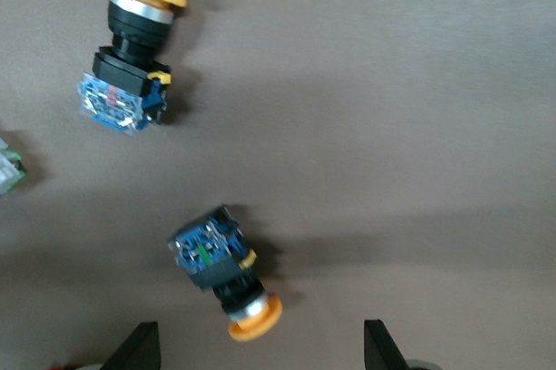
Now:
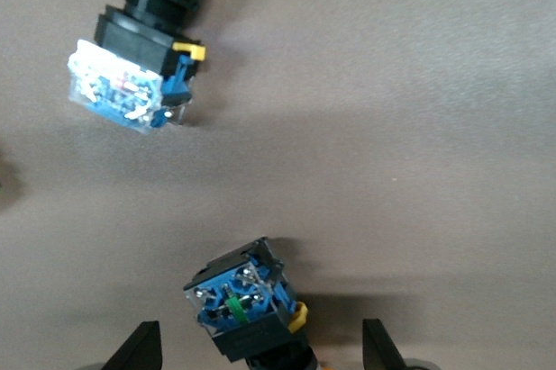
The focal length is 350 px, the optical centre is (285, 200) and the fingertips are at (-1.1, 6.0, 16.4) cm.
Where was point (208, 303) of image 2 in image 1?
[184, 251]
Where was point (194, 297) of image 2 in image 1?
[174, 247]
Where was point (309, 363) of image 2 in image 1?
[256, 289]
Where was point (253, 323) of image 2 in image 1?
[216, 264]
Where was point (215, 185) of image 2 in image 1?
[186, 167]
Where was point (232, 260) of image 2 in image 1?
[199, 221]
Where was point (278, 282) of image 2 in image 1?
[233, 235]
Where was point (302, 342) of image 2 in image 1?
[251, 276]
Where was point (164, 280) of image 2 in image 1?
[153, 236]
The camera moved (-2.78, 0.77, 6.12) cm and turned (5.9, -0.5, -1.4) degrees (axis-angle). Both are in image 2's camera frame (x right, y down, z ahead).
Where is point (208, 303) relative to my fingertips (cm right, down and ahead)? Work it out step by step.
In image 1: (184, 251)
Lens distortion: small
With the camera's turn undone = (184, 251) rotated by (-5.9, 0.5, 1.4) degrees = (184, 286)
Disparity in x = 184 - 208 = -24 px
Pixels from centre = 184 - 285 = -101 px
Depth = (focal length * move right - pixels from centre * move ahead) / disparity = (350 * (-2.78) - (-101) * 6.12) / (-24) = (-973 - (-618.12)) / (-24) = -354.88 / (-24) = 14.8 cm
Right of the camera = (x - centre x) * depth / focal length = (208 - 285) * 14.8 / 350 = -3.3 cm
Down from the camera = (y - centre y) * depth / focal length = (303 - 200) * 14.8 / 350 = 4.4 cm
Offset = (right, down, depth) - fingertips = (-3.3, 4.4, 14.8) - (-1.1, 6.0, 16.4) = (-2.2, -1.6, -1.6) cm
Would the fingertips close on that exact spot? maybe
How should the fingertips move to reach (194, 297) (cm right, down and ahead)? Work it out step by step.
In image 1: (174, 247)
Lens distortion: small
With the camera's turn undone = (174, 247) rotated by (-5.9, 0.5, 1.4) degrees = (174, 281)
Disparity in x = 174 - 194 = -20 px
Pixels from centre = 174 - 285 = -111 px
Depth = (focal length * move right - pixels from centre * move ahead) / disparity = (350 * (-2.78) - (-111) * 6.12) / (-20) = (-973 - (-679.32)) / (-20) = -293.68 / (-20) = 14.7 cm
Right of the camera = (x - centre x) * depth / focal length = (194 - 285) * 14.7 / 350 = -3.8 cm
Down from the camera = (y - centre y) * depth / focal length = (297 - 200) * 14.7 / 350 = 4.1 cm
Offset = (right, down, depth) - fingertips = (-3.8, 4.1, 14.7) - (-1.1, 6.0, 16.4) = (-2.7, -1.9, -1.7) cm
Would the fingertips close on that exact spot? no
